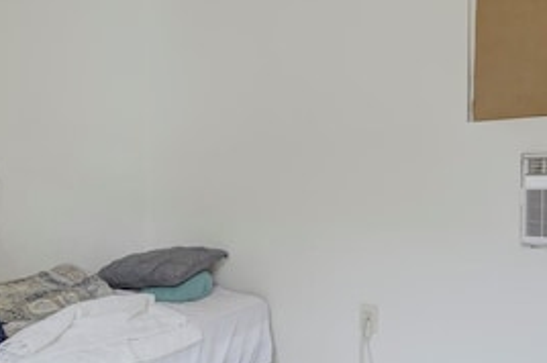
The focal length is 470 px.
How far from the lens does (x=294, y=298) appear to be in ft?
8.10

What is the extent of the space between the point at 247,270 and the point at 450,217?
1.12 metres

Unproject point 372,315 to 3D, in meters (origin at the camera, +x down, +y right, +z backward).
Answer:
(0.64, 0.47, -2.23)

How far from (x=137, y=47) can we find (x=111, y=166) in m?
0.80

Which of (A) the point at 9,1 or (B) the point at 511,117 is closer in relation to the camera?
(B) the point at 511,117

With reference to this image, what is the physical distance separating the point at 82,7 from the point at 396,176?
6.57 ft

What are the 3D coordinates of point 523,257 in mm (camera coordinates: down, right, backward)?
(312, 1000, -1899)

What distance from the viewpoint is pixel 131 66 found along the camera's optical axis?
302 cm

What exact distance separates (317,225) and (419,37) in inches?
39.4

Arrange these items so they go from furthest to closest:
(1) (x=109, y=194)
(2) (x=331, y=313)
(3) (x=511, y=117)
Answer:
(1) (x=109, y=194) > (2) (x=331, y=313) > (3) (x=511, y=117)

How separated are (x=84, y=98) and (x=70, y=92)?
0.30ft

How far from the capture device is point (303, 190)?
2.46 metres

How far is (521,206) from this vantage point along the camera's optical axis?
190cm

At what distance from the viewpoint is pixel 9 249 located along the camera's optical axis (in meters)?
2.35

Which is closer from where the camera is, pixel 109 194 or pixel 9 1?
pixel 9 1

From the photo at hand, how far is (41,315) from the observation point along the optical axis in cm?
190

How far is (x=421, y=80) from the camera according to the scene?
7.05 ft

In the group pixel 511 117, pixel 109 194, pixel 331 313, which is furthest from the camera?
pixel 109 194

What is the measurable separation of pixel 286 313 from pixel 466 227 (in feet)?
3.34

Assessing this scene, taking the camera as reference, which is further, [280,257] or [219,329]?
[280,257]

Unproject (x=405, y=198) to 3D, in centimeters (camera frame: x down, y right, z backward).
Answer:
(9, 60, -217)

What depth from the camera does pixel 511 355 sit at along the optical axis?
1917mm

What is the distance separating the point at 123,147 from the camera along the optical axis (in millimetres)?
2948
